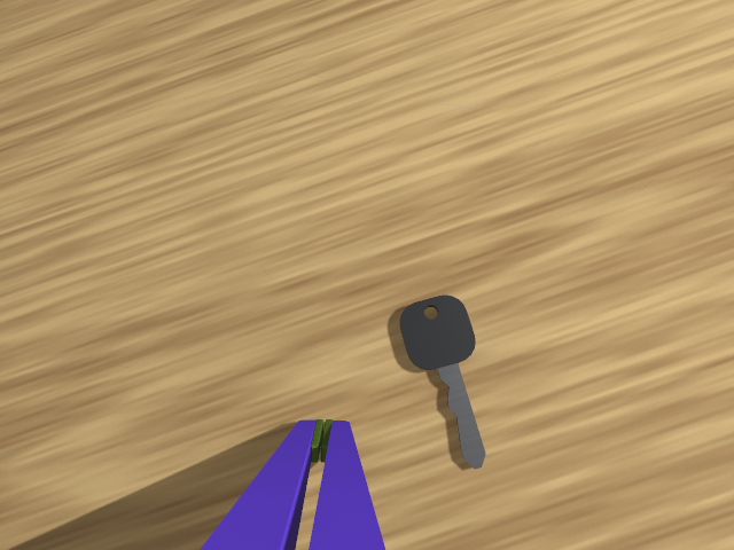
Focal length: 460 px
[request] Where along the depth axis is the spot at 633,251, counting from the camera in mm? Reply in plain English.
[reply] About 134 mm.
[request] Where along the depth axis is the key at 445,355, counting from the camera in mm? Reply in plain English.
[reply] About 128 mm.
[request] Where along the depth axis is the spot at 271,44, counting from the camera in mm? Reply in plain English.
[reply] About 162 mm.
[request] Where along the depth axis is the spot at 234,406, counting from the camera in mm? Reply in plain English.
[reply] About 133 mm.
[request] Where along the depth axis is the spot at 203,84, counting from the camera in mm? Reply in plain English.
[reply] About 161 mm.
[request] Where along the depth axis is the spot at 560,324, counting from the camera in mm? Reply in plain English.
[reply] About 131 mm.
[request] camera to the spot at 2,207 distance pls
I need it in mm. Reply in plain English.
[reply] That's 156 mm.
